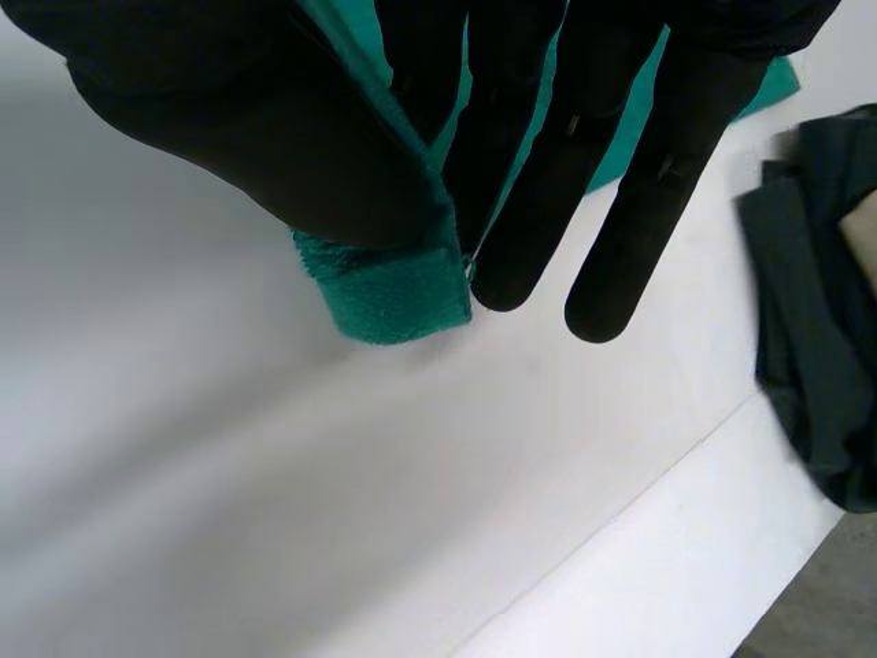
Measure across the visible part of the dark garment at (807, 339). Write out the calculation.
True size ≈ 20.6 cm
Opposite edges: (807, 122), (807, 469)
Size in pixels = 469 − 122 = 347 px
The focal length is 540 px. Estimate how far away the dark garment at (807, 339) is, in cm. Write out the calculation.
Distance from the camera = focal length × true size / size in pixels = 540 × 20.6 / 347 = 32.1 cm
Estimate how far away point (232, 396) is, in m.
0.176
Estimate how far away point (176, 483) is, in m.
0.169
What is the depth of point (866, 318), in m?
0.285
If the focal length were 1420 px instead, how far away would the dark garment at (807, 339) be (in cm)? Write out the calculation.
Distance from the camera = focal length × true size / size in pixels = 1420 × 20.6 / 347 = 84.3 cm
